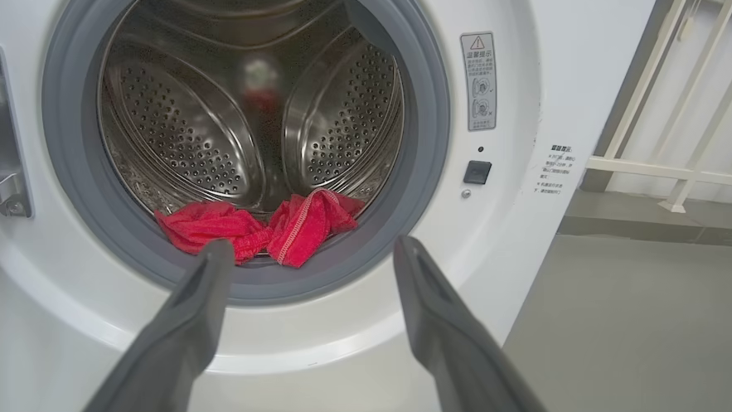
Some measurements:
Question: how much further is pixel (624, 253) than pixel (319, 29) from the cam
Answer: 83.2 centimeters

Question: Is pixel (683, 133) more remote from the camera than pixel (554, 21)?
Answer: yes

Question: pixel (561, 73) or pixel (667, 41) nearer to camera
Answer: pixel (561, 73)

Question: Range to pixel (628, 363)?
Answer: 94.1 centimeters

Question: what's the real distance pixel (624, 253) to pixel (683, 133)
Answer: 57.0 centimeters

